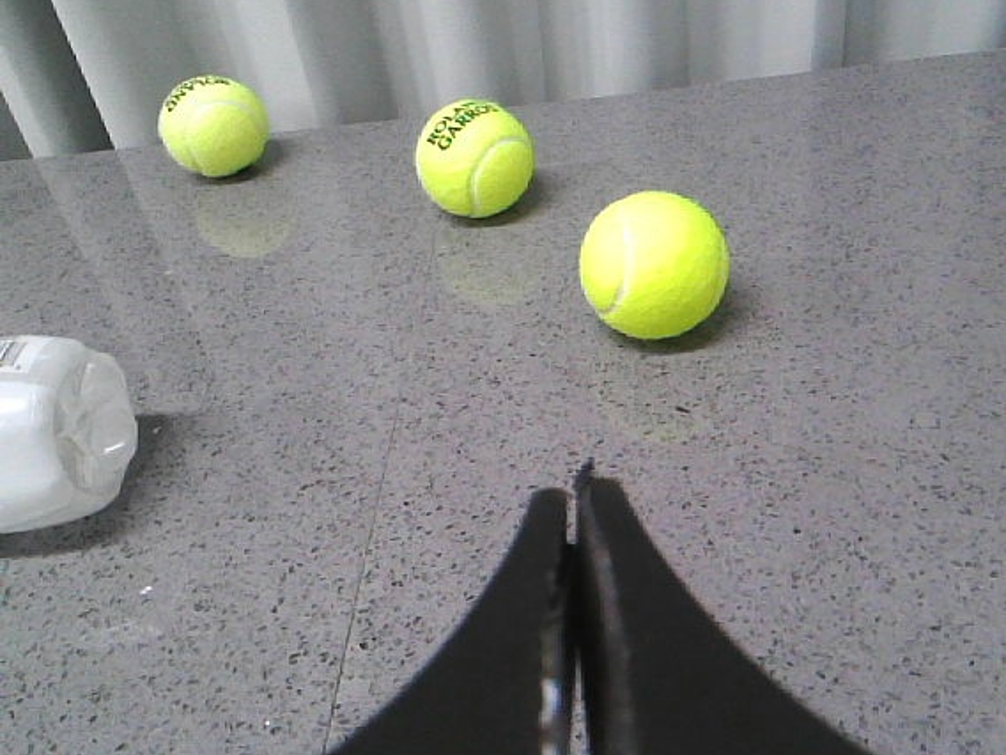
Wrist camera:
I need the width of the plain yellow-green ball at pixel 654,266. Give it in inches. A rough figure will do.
3 in

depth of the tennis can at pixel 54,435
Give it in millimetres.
320 mm

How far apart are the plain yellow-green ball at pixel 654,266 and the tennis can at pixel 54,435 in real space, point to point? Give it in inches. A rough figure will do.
9 in

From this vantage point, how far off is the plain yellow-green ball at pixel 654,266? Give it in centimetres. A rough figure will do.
37 cm

